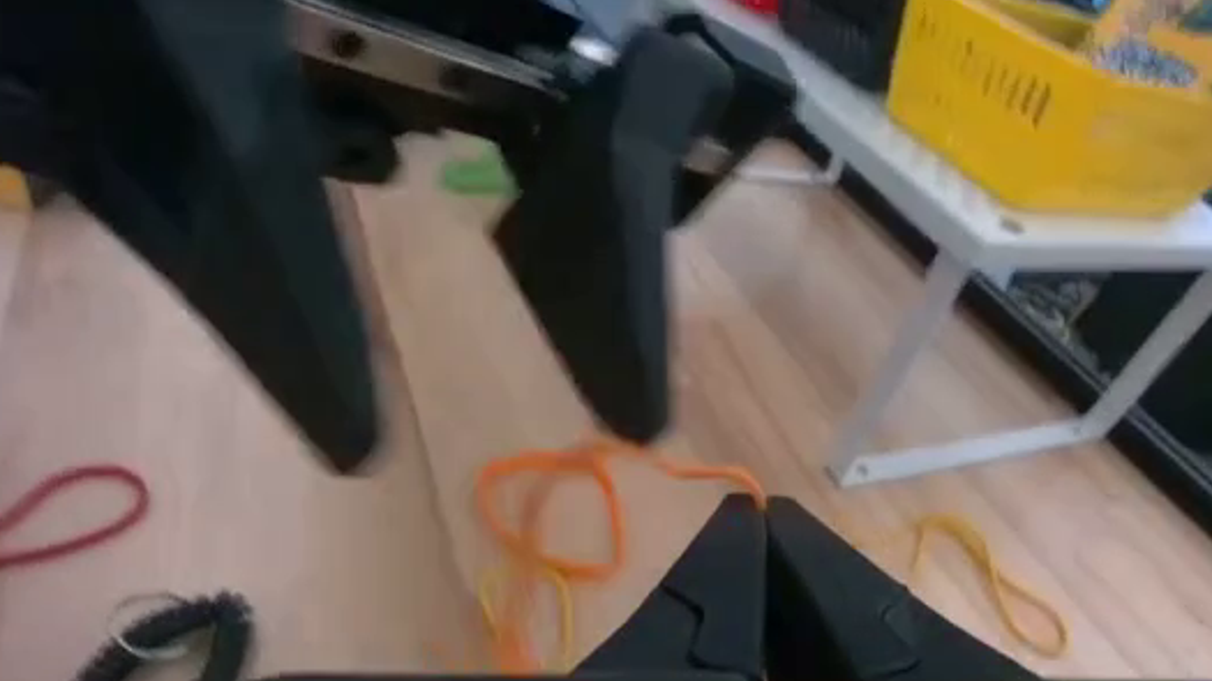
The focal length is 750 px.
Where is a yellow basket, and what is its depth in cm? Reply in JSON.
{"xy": [1076, 139], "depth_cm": 27.0}
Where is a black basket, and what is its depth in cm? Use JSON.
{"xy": [839, 10], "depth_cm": 36.5}
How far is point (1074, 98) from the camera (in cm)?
26.5
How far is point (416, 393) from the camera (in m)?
0.320
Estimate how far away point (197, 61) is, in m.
0.089
